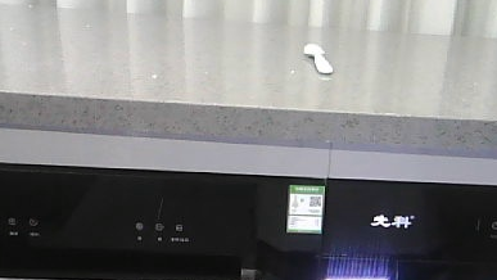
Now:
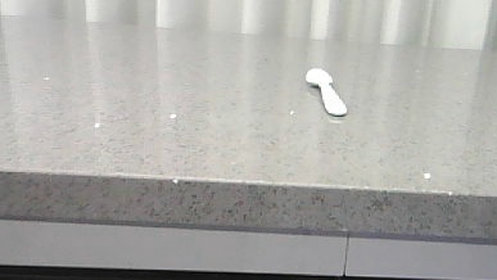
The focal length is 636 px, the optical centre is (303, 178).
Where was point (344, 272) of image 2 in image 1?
[328, 175]
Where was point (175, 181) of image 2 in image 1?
[213, 106]
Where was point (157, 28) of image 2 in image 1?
[184, 18]
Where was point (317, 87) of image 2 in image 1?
[312, 57]
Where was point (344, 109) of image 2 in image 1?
[331, 70]
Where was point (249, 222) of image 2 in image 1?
[262, 136]
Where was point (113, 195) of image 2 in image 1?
[171, 116]
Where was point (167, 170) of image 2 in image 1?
[206, 100]
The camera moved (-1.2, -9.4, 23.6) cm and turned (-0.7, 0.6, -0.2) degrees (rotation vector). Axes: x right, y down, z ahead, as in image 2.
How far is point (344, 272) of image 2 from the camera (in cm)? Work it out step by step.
In image 1: (328, 175)
Lens distortion: small
Without the rotation = (328, 175) rotated by (0.7, -0.6, 0.2) degrees = (321, 167)
Disparity in y = 167 - 272 = -105 px
Pixels from centre = 167 - 178 = -11 px
Depth = (focal length · move down - pixels from centre · move ahead) / disparity = (636 · (-9.4) - (-11) · 23.6) / (-105) = (-5978.4 - (-259.6)) / (-105) = -5718.8 / (-105) = 54.5 cm
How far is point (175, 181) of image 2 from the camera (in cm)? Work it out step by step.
In image 1: (213, 106)
Lens distortion: small
Without the rotation = (213, 106) rotated by (0.7, -0.6, 0.2) degrees = (206, 98)
Disparity in y = 98 - 181 = -83 px
Pixels from centre = 98 - 178 = -80 px
Depth = (focal length · move down - pixels from centre · move ahead) / disparity = (636 · (-9.4) - (-80) · 23.6) / (-83) = (-5978.4 - (-1888)) / (-83) = -4090.4 / (-83) = 49.3 cm
